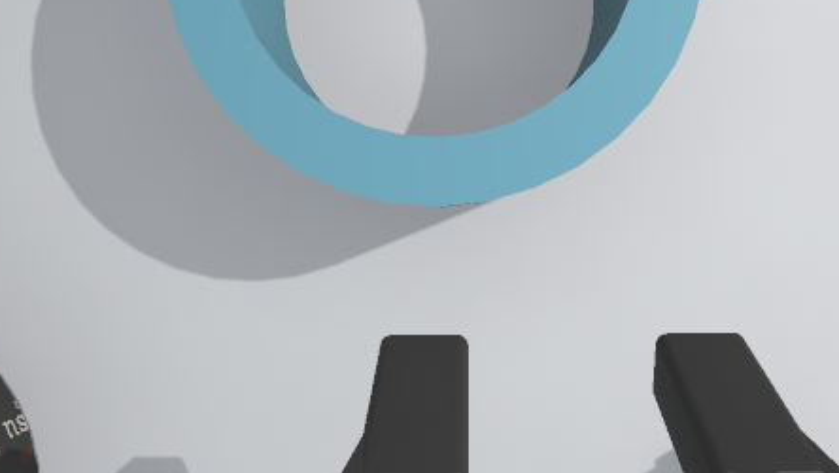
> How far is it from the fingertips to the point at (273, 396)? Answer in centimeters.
11.5 cm
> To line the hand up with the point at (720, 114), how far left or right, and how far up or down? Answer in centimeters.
5.1 cm to the right, 0.0 cm up
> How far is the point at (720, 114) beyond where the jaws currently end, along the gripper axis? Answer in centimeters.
10.7 cm
